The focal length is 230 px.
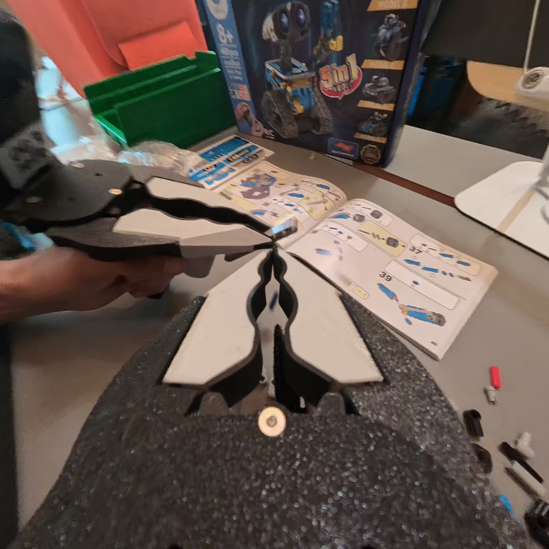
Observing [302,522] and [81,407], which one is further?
[81,407]

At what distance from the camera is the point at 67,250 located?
16.4 cm

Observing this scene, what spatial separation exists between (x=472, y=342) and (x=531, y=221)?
0.18 m

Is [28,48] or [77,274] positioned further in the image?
[77,274]

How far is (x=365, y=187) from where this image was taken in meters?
0.34

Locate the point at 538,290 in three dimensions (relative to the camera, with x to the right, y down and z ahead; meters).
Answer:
(0.252, 0.016, 0.220)

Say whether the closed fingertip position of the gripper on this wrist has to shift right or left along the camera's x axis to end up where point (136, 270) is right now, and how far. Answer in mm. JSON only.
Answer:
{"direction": "left", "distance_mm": 101}

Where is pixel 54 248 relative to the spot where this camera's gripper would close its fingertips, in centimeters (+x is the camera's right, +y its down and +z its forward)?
(-16.1, -0.4, 1.8)

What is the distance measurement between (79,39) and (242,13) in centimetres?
39.3

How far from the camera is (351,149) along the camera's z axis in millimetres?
373

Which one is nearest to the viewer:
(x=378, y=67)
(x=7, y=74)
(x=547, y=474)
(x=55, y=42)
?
(x=7, y=74)

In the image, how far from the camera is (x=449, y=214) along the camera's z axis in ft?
0.96

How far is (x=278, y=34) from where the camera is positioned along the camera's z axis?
31.3cm

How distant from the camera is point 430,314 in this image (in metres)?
0.21

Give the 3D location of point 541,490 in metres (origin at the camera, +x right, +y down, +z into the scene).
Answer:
(0.160, 0.130, 0.138)

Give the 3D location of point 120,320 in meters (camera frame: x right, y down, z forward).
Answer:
(-0.168, 0.051, 0.251)

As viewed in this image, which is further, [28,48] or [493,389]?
[493,389]

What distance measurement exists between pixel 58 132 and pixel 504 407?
1.01 m

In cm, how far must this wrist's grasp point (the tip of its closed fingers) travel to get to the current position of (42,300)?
18.6

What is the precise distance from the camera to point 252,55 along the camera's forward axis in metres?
0.36

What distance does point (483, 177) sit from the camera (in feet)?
1.07

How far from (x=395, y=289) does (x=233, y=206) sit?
0.18 metres

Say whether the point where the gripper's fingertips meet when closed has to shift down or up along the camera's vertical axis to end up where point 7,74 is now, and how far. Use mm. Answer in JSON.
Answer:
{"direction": "up", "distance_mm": 80}

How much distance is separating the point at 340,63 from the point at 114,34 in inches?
19.43

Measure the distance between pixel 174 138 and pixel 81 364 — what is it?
1.402 ft

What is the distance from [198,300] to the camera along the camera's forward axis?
3.67 inches

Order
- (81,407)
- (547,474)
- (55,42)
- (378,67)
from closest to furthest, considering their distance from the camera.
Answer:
(547,474) < (81,407) < (378,67) < (55,42)
